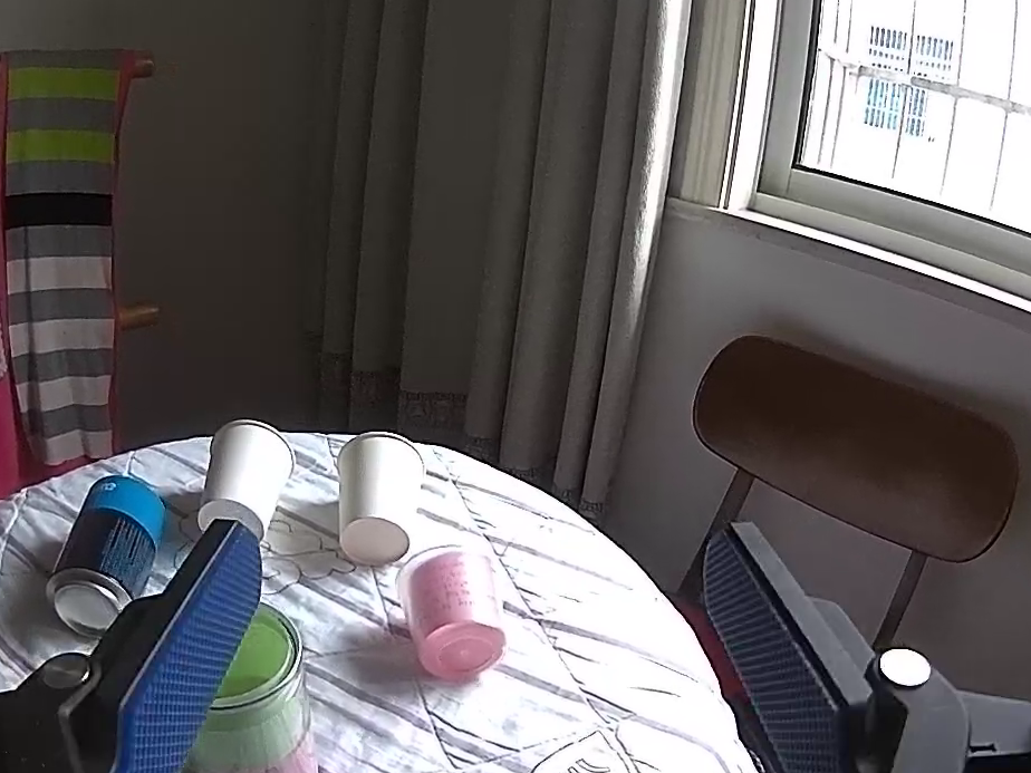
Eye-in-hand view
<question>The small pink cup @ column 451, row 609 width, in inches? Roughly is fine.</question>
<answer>Probably around 2 in.</answer>
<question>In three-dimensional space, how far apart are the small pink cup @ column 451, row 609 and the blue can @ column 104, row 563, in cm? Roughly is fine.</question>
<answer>Best guess: 21 cm.</answer>
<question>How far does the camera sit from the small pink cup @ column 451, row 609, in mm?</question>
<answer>That's 378 mm.</answer>
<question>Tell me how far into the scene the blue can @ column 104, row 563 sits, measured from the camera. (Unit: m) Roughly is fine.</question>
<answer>Estimated at 0.36 m.</answer>
